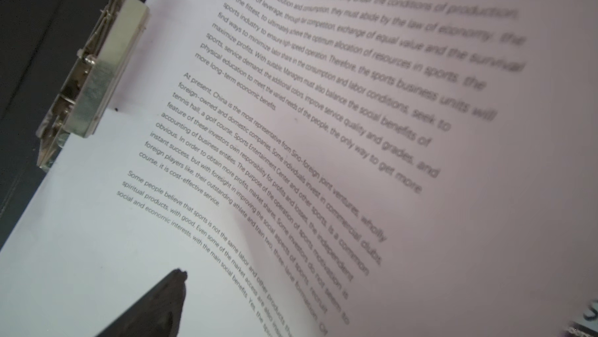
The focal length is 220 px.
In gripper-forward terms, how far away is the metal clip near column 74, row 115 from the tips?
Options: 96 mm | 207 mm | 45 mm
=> 45 mm
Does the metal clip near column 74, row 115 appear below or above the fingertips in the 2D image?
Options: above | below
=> above
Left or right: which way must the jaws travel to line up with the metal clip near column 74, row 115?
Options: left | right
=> left
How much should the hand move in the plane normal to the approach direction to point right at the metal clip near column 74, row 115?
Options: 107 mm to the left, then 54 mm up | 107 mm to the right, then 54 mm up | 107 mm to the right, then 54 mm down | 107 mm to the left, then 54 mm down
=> 107 mm to the left, then 54 mm up
